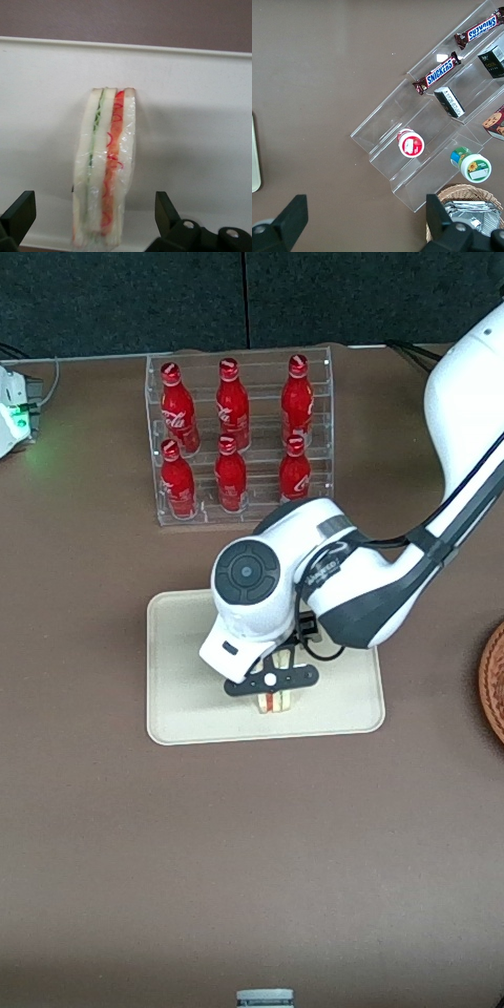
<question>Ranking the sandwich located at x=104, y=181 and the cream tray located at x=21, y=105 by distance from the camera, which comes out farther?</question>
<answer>cream tray</answer>
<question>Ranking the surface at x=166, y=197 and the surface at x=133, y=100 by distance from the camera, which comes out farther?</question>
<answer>surface at x=133, y=100</answer>
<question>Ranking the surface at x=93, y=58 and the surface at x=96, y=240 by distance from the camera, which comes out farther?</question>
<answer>surface at x=93, y=58</answer>
